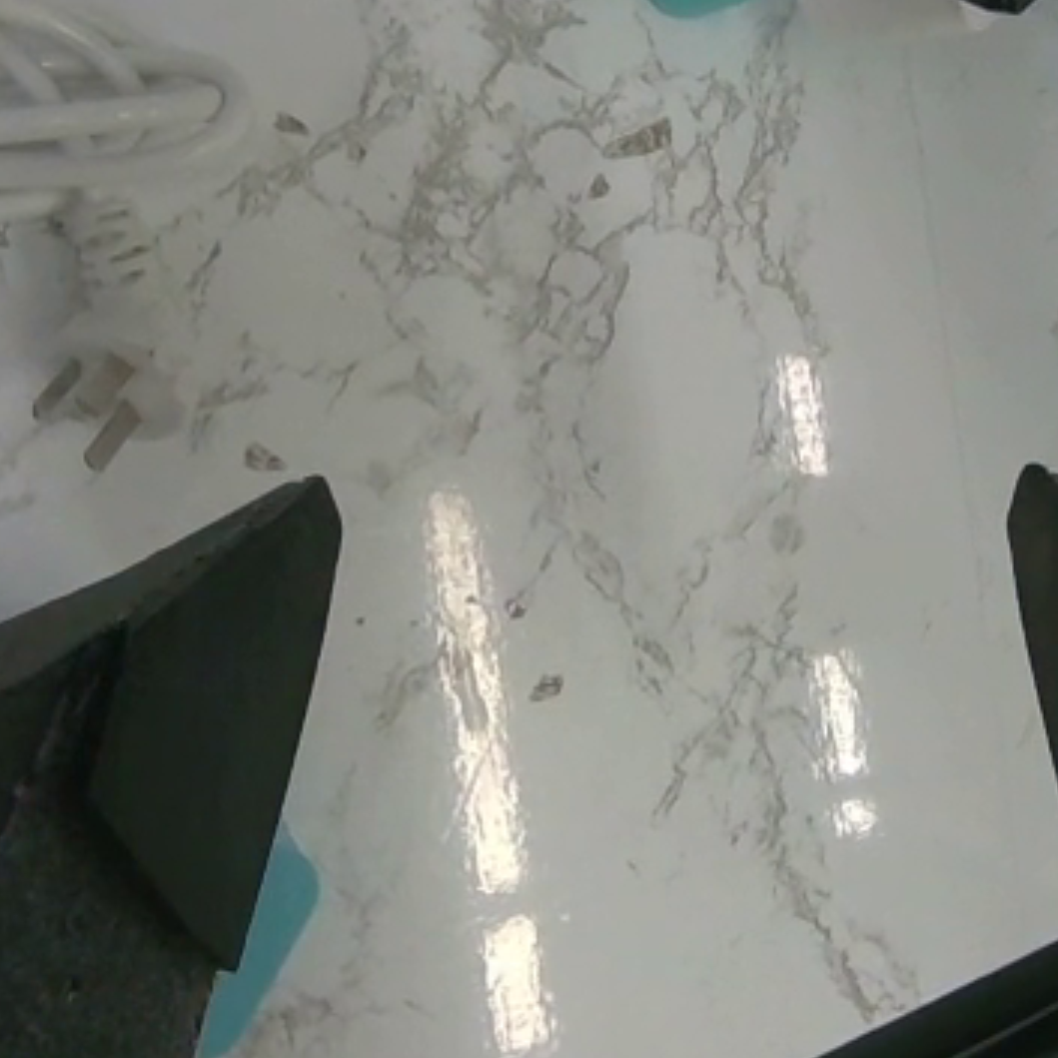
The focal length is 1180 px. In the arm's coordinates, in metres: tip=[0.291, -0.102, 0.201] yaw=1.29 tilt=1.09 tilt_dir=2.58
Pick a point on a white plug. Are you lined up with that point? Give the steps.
White plug: pixel (121, 379)
Where the gripper would land if lowered straight down: (350, 518)
Offset right in the image ≈ -0.059 m
Offset up in the image ≈ 0.031 m
Image right, in the arm's axes = (cos(yaw), sin(yaw)) = (cos(1.29), sin(1.29)) = (0.277, 0.961)
Image up, in the arm's axes = (-sin(yaw), cos(yaw)) = (-0.961, 0.277)
Move = offset right · image right + offset up · image up = -0.059 · (0.277, 0.961) + 0.031 · (-0.961, 0.277) = (-0.046, -0.048) m
Goal = tip + move = (0.291, -0.102) + (-0.046, -0.048) = (0.245, -0.150) m
Length of the move = √((-0.046)² + (-0.048)²) = 0.066 m
Lined up (within 0.02 m)? 0.066 ≥ 0.02, so no
